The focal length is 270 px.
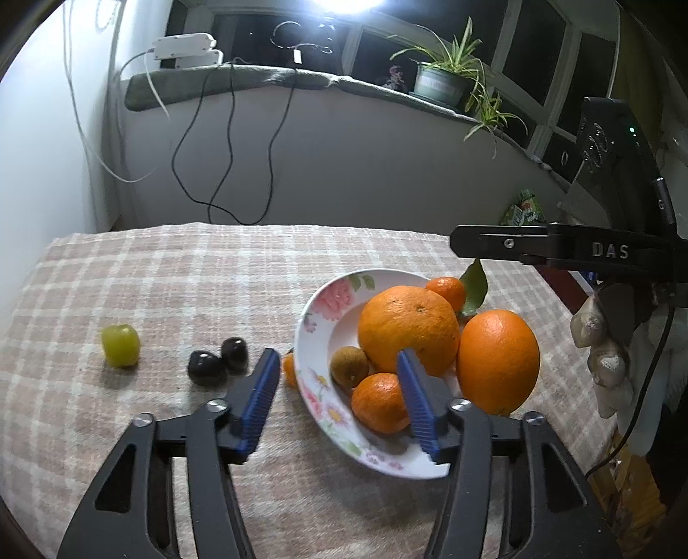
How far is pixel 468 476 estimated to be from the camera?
0.151 ft

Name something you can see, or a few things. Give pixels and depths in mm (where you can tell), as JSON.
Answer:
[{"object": "checked tablecloth", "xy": [194, 267], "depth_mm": 230}, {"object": "green packet", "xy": [523, 209], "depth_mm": 726}, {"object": "small brown fruit", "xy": [349, 366], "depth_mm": 159}, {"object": "green grape", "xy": [121, 345], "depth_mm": 135}, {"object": "small orange fruit", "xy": [290, 369]}, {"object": "white floral plate", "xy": [320, 310], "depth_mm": 192}]

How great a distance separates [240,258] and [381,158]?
0.448 metres

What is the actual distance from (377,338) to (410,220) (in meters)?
0.617

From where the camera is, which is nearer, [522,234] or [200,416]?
[200,416]

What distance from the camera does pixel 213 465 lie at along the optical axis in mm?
50

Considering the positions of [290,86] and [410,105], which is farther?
[410,105]

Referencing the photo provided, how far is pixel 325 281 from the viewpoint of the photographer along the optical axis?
0.849 feet

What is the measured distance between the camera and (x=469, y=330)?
0.166 metres

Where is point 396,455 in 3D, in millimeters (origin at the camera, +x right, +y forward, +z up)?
(34, 130, -99)

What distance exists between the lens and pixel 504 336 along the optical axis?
0.142 m

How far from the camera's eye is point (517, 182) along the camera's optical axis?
702 mm

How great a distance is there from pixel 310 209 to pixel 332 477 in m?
0.568

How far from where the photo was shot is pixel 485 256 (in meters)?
0.131

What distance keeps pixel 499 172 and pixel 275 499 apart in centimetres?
89.9

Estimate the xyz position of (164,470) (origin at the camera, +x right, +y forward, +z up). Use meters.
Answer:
(-0.053, 0.052, -0.056)

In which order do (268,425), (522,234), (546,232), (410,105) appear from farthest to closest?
(410,105) > (268,425) > (522,234) > (546,232)

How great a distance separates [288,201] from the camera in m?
0.581
